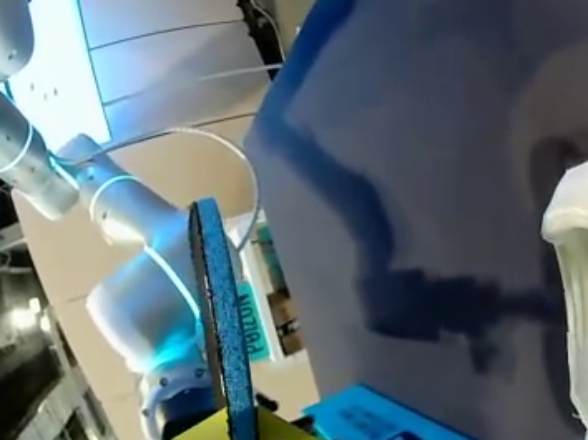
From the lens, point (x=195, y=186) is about 2.0 metres away.
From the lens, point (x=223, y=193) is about 2.1 metres away.
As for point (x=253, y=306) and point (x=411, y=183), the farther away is point (x=253, y=306).
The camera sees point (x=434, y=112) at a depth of 0.3 metres.
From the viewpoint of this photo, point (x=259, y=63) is 2.3 metres away.
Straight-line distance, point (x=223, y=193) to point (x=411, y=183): 1.8 metres.
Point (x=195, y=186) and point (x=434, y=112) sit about 1.9 metres from each other.
